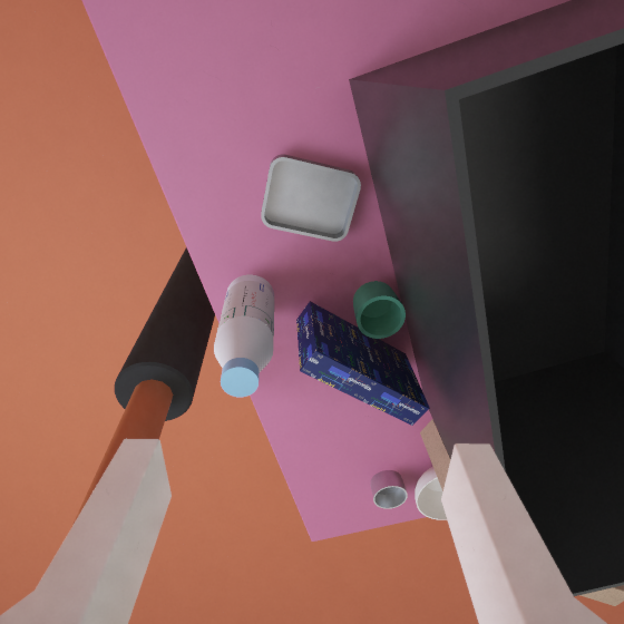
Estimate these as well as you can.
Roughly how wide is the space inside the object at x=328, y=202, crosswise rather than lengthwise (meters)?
0.06 meters.
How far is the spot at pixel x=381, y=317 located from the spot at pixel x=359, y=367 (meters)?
0.09 meters.
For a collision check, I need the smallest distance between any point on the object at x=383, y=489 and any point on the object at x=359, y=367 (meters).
0.18 meters.
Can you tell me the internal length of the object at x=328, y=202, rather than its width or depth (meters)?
0.08 meters.
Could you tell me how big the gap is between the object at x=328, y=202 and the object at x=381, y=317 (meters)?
0.06 meters.
